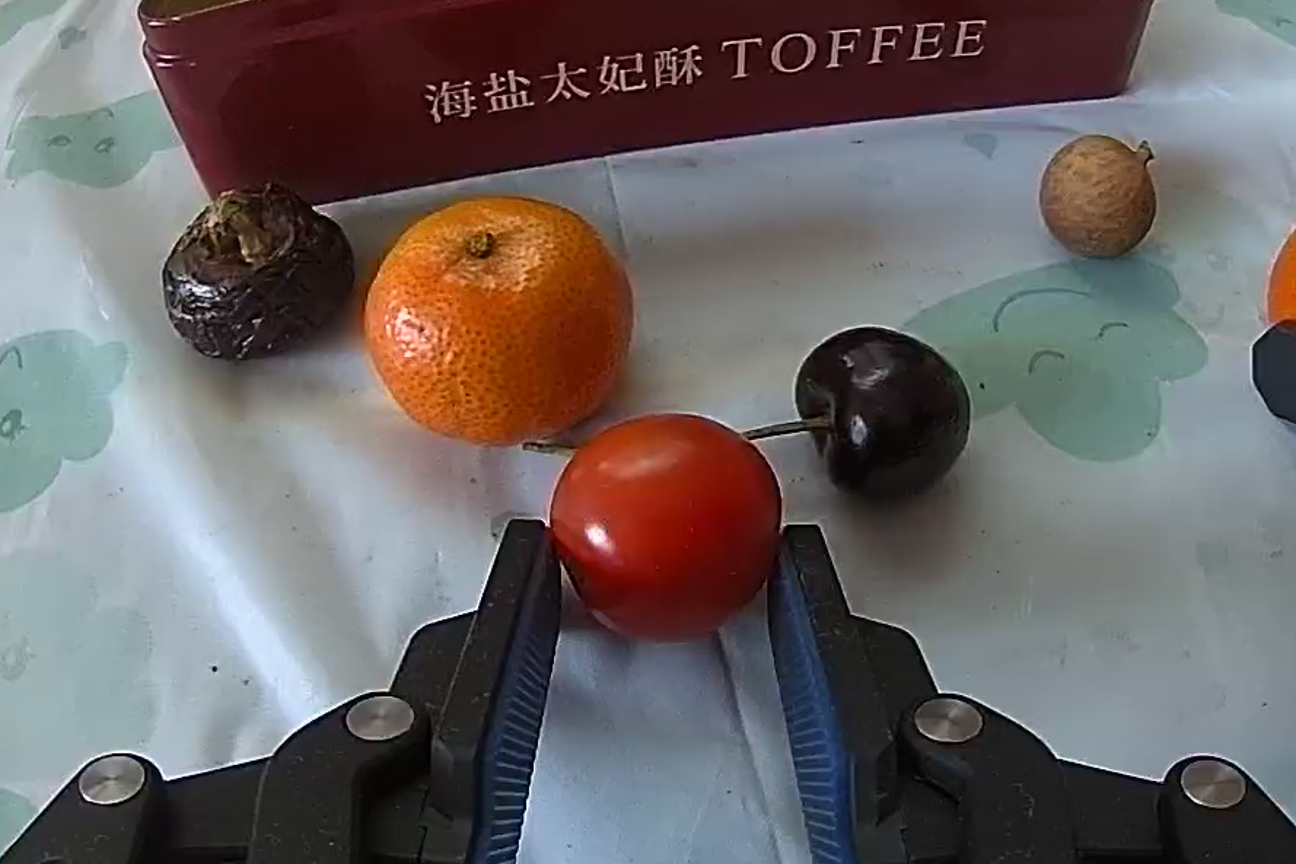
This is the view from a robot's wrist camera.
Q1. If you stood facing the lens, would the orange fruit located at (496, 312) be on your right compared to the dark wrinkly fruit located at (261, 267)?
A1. No.

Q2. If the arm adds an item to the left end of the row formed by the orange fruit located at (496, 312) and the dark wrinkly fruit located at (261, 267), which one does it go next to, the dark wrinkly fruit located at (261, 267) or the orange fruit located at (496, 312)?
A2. The dark wrinkly fruit.

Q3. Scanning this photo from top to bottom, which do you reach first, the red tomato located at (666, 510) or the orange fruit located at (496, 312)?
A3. The orange fruit.

